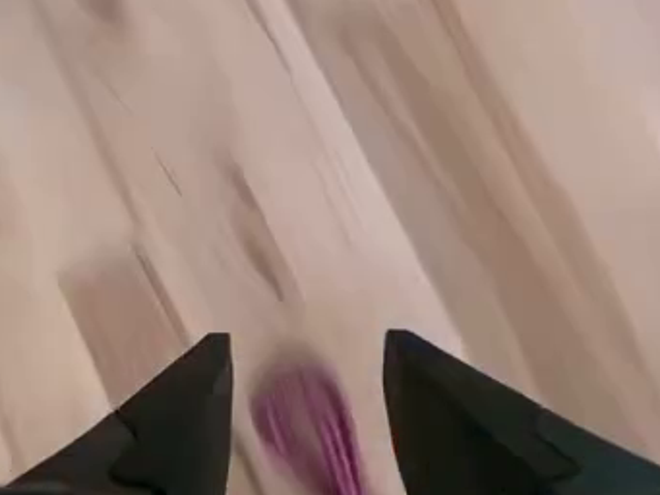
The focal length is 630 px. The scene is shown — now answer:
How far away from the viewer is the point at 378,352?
234 millimetres

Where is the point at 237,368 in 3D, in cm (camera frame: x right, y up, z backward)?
(-3.6, -4.7, -24.0)

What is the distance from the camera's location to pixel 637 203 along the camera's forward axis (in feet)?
0.746

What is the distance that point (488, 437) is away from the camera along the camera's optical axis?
0.070 meters

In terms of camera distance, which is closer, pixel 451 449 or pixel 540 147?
pixel 451 449

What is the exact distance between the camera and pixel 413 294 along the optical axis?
9.23 inches

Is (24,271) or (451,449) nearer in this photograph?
(451,449)

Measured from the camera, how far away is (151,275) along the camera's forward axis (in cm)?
24.8

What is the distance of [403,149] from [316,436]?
0.367 ft

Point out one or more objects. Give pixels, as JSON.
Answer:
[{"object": "cable", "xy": [316, 451]}]

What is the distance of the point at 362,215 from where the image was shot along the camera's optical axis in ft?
0.786

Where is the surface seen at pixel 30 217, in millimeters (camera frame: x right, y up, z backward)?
(-130, 13, -258)

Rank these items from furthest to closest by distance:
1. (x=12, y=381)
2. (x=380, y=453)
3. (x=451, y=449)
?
1. (x=12, y=381)
2. (x=380, y=453)
3. (x=451, y=449)

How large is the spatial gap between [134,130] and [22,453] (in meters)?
0.144

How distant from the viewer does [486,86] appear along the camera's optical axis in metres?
0.238

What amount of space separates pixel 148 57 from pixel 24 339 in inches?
5.18

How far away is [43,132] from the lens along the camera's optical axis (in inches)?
10.28

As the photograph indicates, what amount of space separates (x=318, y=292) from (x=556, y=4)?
136 mm
